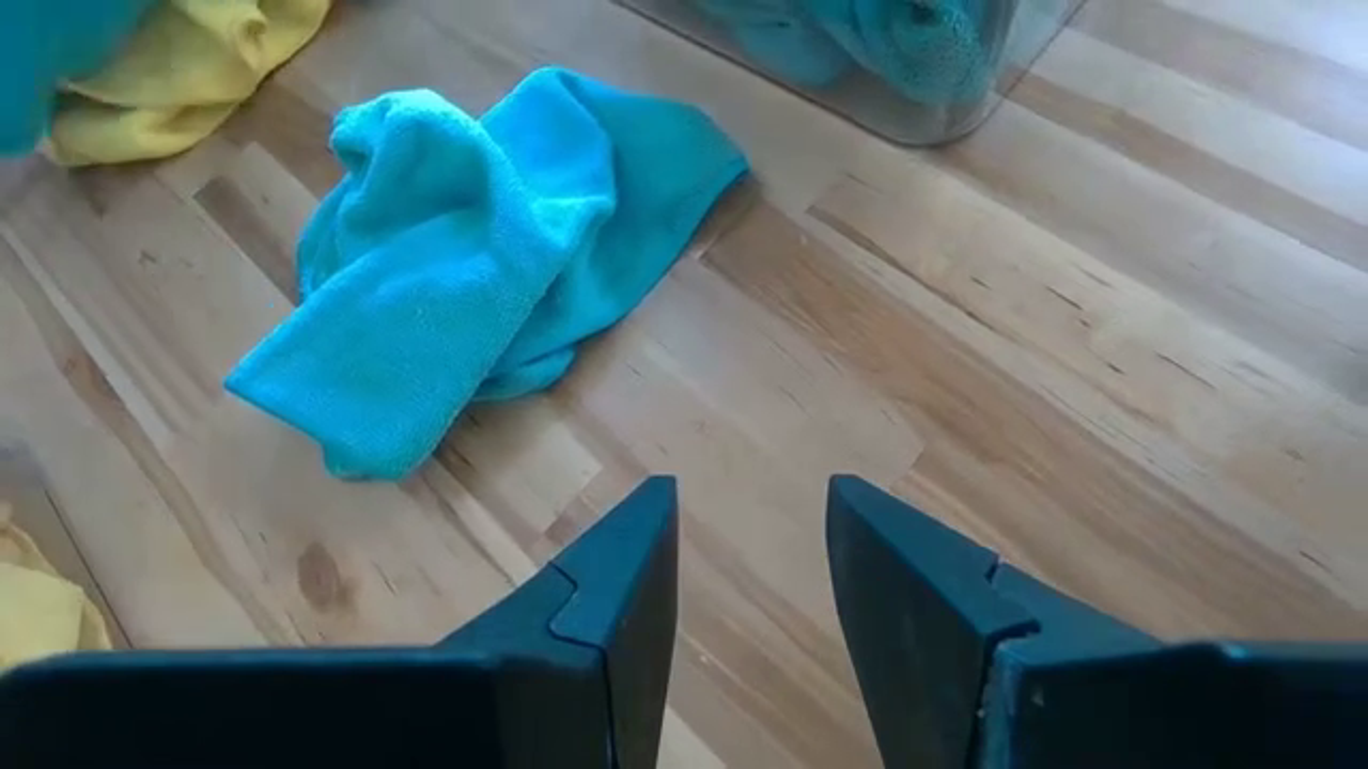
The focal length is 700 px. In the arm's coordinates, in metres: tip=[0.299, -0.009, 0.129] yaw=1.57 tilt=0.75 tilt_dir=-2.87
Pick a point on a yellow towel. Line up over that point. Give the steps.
Yellow towel: pixel (206, 45)
Where the gripper would land: (828, 583)
Gap right in the image: about -0.306 m
Gap up in the image: about 0.278 m
Image right, in the arm's axes = (cos(yaw), sin(yaw)) = (cos(1.57), sin(1.57)) = (0.001, 1.000)
Image up, in the arm's axes = (-sin(yaw), cos(yaw)) = (-1.000, 0.001)
Move = gap right * image right + gap up * image up = -0.306 * (0.001, 1.000) + 0.278 * (-1.000, 0.001) = (-0.278, -0.306) m
Target = tip + move = (0.299, -0.009) + (-0.278, -0.306) = (0.021, -0.315) m
Distance to move = sqrt((-0.278)^2 + (-0.306)^2) = 0.413 m
Lined up to begin with (within 0.02 m)? 0.413 >= 0.02, so no
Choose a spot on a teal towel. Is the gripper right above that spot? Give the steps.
Teal towel: pixel (501, 227)
Where the gripper would land: (828, 583)
Gap right in the image: about -0.105 m
Gap up in the image: about 0.122 m
Image right, in the arm's axes = (cos(yaw), sin(yaw)) = (cos(1.57), sin(1.57)) = (0.001, 1.000)
Image up, in the arm's axes = (-sin(yaw), cos(yaw)) = (-1.000, 0.001)
Move = gap right * image right + gap up * image up = -0.105 * (0.001, 1.000) + 0.122 * (-1.000, 0.001) = (-0.122, -0.105) m
Target = tip + move = (0.299, -0.009) + (-0.122, -0.105) = (0.177, -0.114) m
Distance to move = sqrt((-0.122)^2 + (-0.105)^2) = 0.161 m
Lined up (within 0.02 m)? 0.161 >= 0.02, so no
